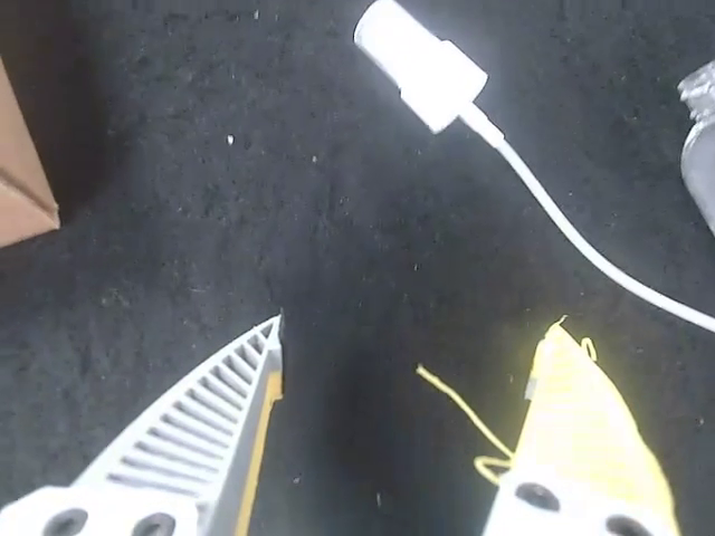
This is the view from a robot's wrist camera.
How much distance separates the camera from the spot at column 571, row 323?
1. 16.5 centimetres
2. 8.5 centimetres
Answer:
1.
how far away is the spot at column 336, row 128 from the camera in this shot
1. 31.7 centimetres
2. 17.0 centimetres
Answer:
2.
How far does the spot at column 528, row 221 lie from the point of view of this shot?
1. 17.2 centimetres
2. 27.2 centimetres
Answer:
1.
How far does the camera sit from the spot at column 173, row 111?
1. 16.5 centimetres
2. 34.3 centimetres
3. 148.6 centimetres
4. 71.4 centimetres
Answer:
1.
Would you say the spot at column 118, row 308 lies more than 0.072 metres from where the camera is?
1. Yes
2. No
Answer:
1.
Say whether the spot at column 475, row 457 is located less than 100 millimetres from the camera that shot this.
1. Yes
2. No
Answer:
2.
